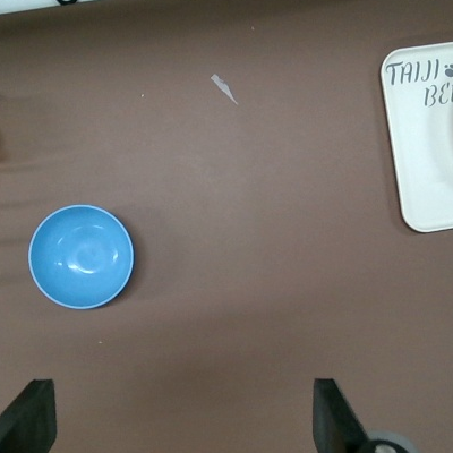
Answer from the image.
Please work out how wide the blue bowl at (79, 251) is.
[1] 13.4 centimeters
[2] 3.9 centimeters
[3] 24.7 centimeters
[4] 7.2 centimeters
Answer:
[1]
